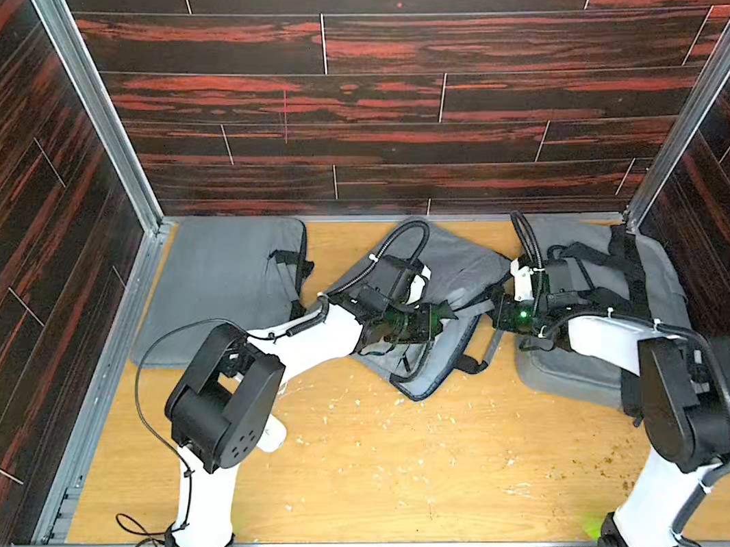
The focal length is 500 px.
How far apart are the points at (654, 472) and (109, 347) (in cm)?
99.5
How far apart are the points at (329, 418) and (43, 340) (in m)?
0.506
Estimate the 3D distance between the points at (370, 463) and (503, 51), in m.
0.770
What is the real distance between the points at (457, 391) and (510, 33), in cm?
65.7
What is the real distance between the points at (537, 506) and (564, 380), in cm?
21.6
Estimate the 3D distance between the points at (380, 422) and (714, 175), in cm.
79.3
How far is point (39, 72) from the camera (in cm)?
84.3
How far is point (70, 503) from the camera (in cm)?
84.2
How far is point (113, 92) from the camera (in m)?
0.981
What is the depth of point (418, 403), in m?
0.912
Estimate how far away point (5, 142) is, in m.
0.760
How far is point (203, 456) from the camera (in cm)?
51.6
